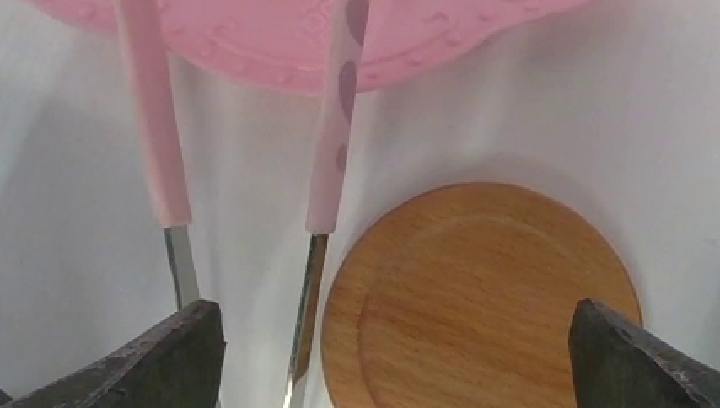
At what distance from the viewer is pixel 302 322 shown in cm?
21.0

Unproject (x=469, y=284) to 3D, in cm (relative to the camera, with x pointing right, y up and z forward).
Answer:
(3.1, -2.3, 20.3)

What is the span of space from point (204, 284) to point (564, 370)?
0.106m

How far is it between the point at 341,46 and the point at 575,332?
4.03 inches

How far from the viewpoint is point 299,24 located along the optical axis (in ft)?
0.705

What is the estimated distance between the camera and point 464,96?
0.218 metres

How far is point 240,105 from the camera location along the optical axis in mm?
224

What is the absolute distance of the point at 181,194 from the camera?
0.697ft

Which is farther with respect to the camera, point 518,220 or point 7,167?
point 7,167

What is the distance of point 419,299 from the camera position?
0.203 m

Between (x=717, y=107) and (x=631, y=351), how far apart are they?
0.130 m

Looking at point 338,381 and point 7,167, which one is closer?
point 338,381

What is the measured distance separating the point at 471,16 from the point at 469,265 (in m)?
0.071

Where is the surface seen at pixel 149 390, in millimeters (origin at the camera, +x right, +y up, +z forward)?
(-30, -27, 105)

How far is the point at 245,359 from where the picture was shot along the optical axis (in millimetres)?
210

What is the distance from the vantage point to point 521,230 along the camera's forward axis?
0.204 meters

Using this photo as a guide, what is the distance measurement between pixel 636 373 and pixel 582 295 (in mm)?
96

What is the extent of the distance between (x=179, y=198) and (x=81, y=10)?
0.197 ft

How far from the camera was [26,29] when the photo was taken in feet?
0.768

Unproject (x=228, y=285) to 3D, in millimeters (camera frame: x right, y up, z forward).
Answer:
(-38, -24, 214)
